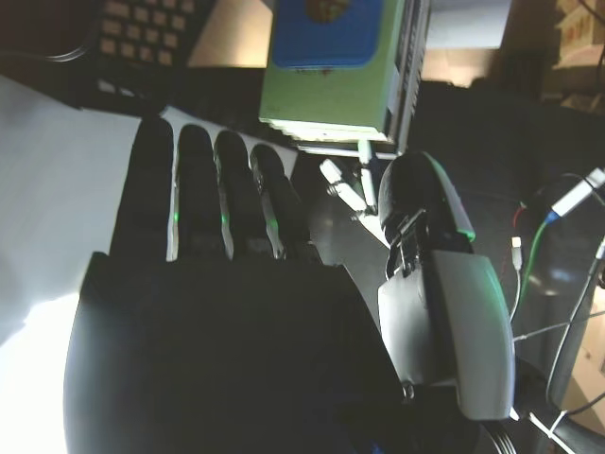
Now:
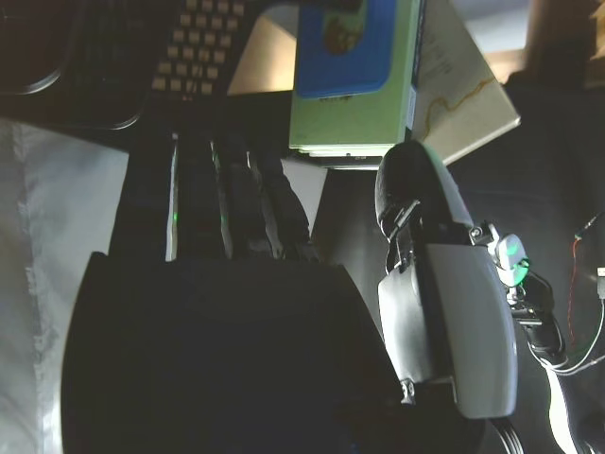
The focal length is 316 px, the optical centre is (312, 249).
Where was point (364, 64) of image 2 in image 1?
[347, 37]
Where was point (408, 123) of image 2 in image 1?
[390, 106]
